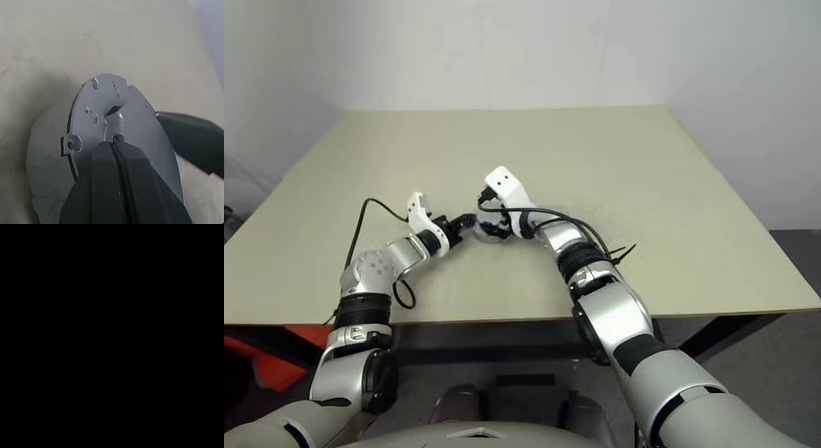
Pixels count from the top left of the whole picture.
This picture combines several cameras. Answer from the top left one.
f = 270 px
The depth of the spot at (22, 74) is 14 centimetres.
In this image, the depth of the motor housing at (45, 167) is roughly 11 centimetres.
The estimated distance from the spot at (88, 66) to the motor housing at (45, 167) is 11 centimetres.
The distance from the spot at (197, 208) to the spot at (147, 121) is 14 centimetres.
